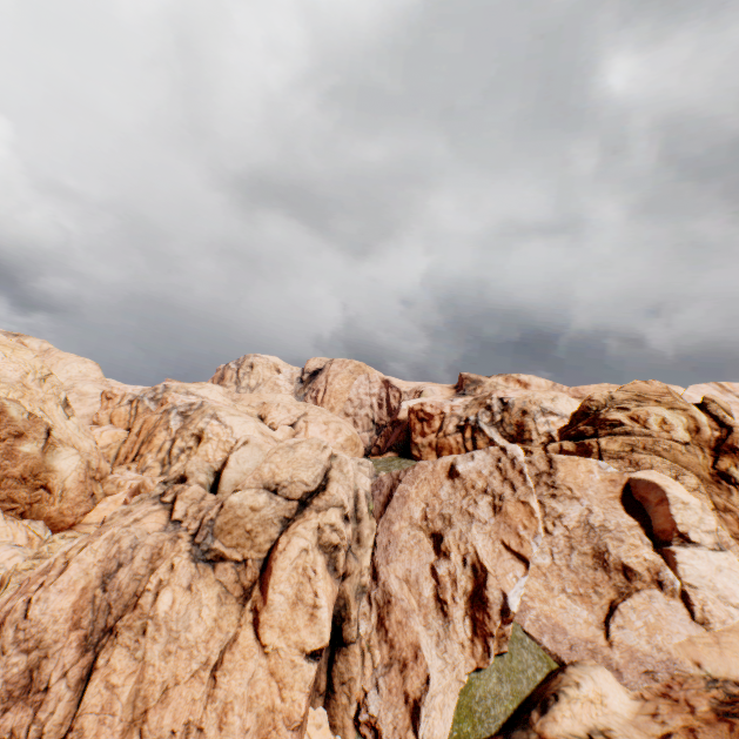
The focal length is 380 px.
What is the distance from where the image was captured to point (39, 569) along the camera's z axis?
12.5 m

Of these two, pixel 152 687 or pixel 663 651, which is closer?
pixel 152 687

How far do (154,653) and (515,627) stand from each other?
31.7 ft

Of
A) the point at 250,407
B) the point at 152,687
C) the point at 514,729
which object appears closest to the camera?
the point at 514,729

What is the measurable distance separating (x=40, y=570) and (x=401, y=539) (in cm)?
1205

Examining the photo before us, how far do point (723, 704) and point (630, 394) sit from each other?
11734 millimetres

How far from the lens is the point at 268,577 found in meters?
10.2

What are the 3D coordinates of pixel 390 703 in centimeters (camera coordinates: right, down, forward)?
(52, 830, 926)

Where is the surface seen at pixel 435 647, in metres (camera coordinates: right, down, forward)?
(1.76, 7.47, 9.99)

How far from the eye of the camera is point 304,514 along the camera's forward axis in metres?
11.5

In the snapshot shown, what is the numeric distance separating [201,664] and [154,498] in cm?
798

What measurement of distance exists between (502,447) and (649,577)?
5346 millimetres

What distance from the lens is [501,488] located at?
12.0 m

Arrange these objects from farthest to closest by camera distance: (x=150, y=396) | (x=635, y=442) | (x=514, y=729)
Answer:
(x=150, y=396) → (x=635, y=442) → (x=514, y=729)

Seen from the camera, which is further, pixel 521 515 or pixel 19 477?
pixel 19 477

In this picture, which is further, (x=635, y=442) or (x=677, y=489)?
(x=635, y=442)

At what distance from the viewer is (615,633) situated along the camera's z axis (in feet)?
33.3

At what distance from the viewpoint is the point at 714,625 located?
9813mm

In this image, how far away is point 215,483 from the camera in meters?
16.4

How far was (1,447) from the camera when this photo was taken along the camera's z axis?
2959 centimetres

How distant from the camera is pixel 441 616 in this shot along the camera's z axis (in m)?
10.4

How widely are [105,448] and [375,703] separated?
64.8 meters

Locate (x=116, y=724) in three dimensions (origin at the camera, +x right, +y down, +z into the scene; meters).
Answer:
(-5.82, 8.21, 8.63)
